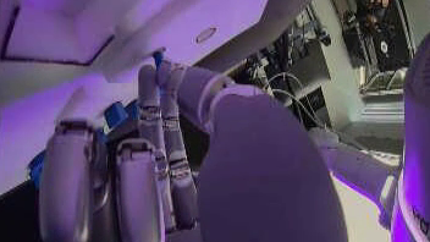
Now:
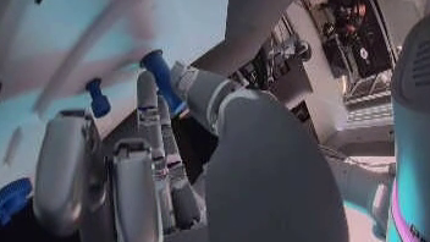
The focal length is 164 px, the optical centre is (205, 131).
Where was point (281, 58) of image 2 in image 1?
[300, 41]
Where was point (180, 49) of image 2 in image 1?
[224, 29]
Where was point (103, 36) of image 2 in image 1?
[180, 12]
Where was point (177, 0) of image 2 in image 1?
out of view
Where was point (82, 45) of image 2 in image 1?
[161, 18]
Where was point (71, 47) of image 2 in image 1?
[152, 17]
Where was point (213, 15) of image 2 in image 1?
[256, 2]
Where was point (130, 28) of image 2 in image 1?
[199, 8]
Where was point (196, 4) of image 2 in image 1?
out of view
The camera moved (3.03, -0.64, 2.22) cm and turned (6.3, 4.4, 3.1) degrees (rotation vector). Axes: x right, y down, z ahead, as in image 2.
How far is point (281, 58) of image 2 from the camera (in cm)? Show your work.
In image 1: (300, 41)
Lens distortion: too large to triangulate
Estimated depth ≈ 143.3 cm
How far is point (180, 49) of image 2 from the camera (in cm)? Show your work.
In image 1: (224, 29)
Lens distortion: too large to triangulate
Estimated depth ≈ 16.5 cm
